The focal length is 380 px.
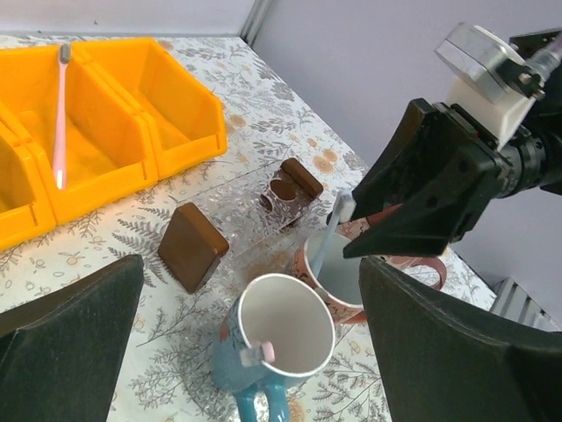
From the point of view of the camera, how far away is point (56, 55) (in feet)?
1.307

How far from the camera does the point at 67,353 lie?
0.286ft

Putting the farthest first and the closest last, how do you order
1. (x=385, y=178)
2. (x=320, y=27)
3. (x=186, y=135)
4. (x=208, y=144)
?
(x=320, y=27), (x=186, y=135), (x=208, y=144), (x=385, y=178)

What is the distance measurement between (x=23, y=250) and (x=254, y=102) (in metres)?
0.460

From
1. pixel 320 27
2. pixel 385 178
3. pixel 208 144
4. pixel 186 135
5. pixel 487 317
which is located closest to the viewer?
pixel 487 317

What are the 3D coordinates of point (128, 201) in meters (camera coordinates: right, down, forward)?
(-0.172, -0.010, 0.414)

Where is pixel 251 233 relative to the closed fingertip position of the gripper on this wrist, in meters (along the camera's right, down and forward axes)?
(-0.026, 0.008, 0.319)

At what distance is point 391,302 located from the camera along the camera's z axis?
11.7cm

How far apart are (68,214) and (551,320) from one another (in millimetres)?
778

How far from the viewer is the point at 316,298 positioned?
312 mm

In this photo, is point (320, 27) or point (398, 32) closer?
point (398, 32)

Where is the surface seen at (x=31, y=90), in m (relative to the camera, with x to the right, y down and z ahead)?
(-0.282, -0.135, 0.406)

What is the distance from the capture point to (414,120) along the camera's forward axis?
11.50 inches

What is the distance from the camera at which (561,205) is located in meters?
0.633

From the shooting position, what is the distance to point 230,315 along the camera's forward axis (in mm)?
281

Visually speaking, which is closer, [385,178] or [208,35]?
[385,178]

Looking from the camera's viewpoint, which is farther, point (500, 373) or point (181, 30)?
point (181, 30)

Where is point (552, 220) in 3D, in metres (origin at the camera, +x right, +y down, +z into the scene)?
(0.448, 0.015, 0.646)

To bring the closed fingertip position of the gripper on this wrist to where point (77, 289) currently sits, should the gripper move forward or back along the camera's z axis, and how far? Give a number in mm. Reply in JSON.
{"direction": "back", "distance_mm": 47}

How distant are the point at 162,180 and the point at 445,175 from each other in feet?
1.063

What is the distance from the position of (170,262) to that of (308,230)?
214 mm

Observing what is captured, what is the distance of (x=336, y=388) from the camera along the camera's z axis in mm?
395

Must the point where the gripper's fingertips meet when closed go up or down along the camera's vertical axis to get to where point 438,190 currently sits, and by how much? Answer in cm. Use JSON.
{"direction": "up", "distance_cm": 3.5}

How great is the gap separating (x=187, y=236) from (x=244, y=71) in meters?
0.489

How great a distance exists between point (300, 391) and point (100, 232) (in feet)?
0.845

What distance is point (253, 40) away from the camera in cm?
87.5

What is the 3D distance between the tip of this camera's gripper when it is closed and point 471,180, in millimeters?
174
